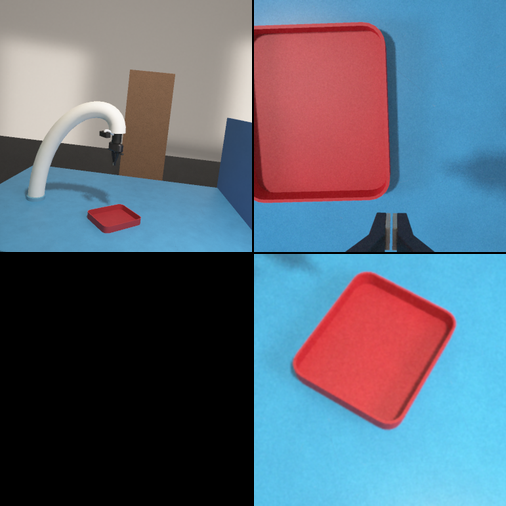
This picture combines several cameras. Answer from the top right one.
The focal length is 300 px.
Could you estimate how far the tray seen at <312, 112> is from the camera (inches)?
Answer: 14.3
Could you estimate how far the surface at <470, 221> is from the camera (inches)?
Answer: 14.5
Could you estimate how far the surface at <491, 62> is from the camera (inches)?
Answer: 13.5
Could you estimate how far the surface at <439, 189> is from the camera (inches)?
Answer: 14.4
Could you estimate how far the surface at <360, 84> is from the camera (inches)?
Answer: 14.0
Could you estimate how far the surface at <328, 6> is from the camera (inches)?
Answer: 13.8
